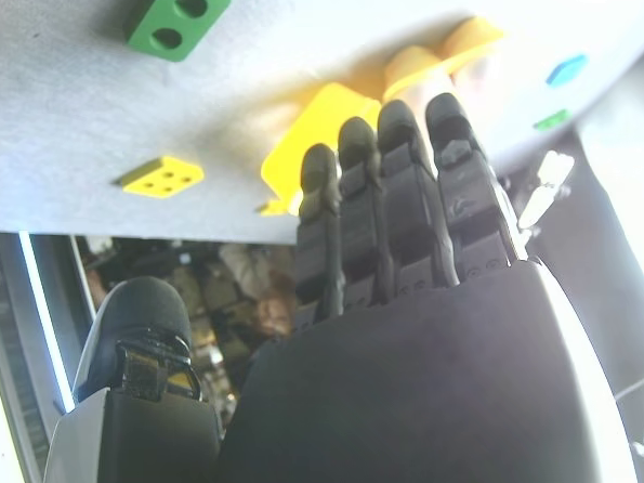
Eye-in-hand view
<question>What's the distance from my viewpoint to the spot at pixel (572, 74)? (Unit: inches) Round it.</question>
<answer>14 in</answer>
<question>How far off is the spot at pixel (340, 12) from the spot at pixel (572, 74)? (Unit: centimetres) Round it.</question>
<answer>31 cm</answer>
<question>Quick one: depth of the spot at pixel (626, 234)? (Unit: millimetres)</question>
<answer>570 mm</answer>
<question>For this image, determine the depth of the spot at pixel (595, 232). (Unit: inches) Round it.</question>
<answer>24 in</answer>
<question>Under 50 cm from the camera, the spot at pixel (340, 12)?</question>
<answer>yes</answer>
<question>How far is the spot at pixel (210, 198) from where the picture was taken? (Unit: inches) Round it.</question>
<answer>14 in</answer>
